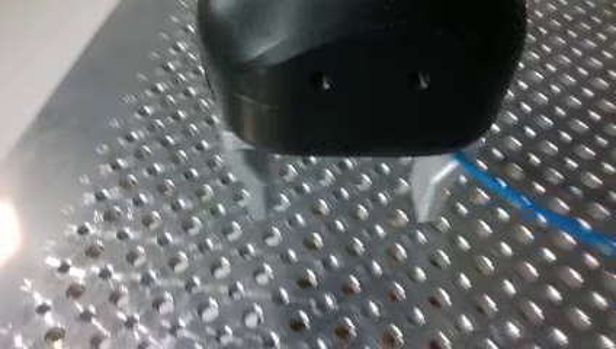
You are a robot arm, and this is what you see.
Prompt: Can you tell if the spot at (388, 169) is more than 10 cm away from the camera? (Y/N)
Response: Y

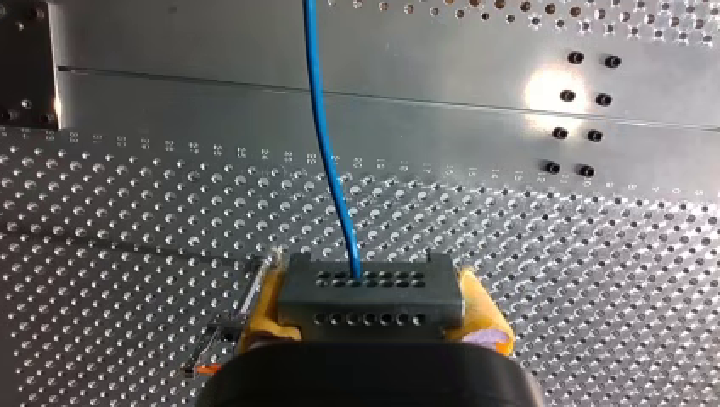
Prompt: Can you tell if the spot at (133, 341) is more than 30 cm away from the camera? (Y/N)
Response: Y

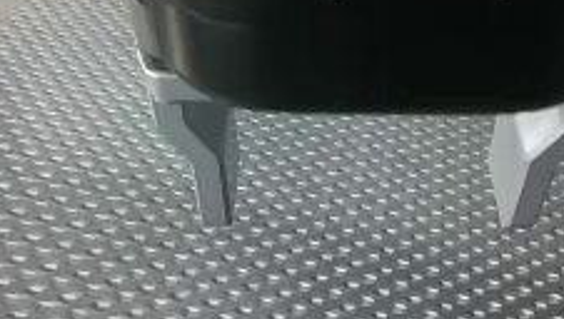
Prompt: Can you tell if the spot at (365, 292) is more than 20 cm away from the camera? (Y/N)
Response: Y

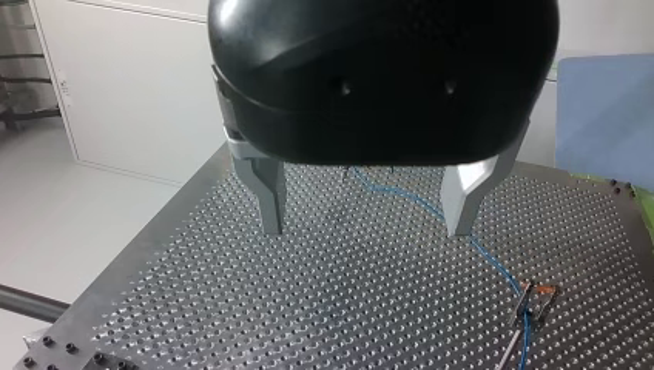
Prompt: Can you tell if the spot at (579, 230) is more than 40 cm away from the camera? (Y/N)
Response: Y

